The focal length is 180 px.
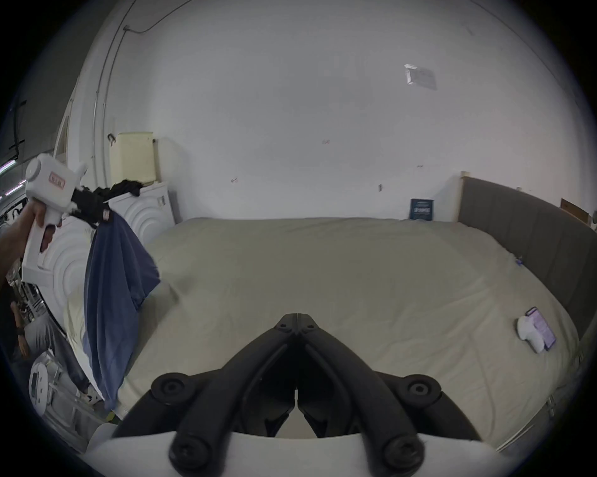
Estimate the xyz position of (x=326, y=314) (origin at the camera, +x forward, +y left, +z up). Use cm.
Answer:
(38.3, -6.4, -17.4)

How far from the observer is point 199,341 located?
0.308 metres

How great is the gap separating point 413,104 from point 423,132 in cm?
19.6

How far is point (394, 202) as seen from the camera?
1026 millimetres

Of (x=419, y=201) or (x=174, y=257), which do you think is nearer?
(x=174, y=257)

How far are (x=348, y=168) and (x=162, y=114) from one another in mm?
1665

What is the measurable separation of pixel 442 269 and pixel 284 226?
75.9 cm

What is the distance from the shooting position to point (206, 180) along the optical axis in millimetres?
1207

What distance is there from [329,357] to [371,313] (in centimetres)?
36.6

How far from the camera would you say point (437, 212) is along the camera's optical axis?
3.217 ft

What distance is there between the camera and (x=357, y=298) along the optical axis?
42.0 cm

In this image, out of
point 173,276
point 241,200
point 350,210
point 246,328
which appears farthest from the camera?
point 241,200

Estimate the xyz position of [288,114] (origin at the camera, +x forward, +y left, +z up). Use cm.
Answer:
(93.6, 6.0, 76.9)

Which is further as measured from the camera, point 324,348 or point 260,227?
point 260,227

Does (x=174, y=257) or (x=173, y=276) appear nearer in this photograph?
(x=173, y=276)

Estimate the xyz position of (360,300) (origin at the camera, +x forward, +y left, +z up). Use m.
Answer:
(0.411, -0.154, -0.155)

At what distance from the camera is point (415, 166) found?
0.911 metres

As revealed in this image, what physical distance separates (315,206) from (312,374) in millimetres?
1100

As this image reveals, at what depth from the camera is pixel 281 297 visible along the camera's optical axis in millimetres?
447

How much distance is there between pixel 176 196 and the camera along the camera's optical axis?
1.317 m

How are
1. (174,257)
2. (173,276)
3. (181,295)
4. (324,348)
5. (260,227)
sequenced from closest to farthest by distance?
(324,348)
(181,295)
(173,276)
(174,257)
(260,227)

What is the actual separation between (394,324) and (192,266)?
26.39 inches

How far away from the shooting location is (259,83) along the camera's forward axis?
0.870 m
